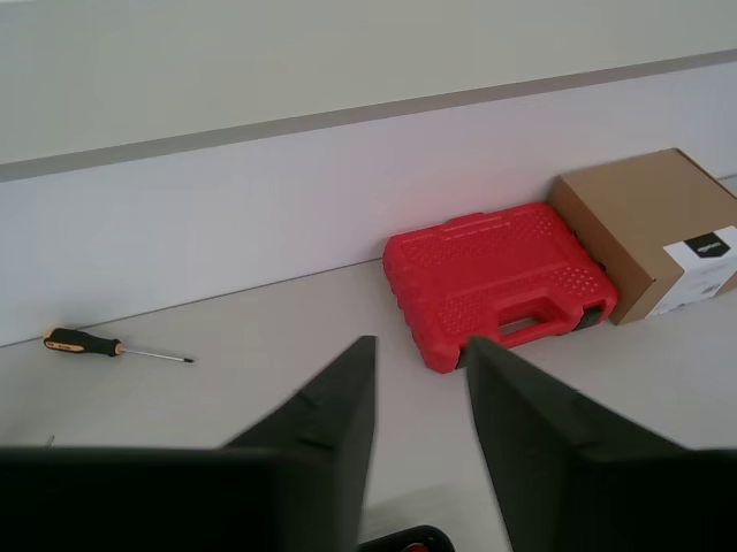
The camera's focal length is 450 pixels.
camera-to-red case distance (millimeters):
598
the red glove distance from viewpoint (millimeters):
Not found
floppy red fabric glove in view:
No
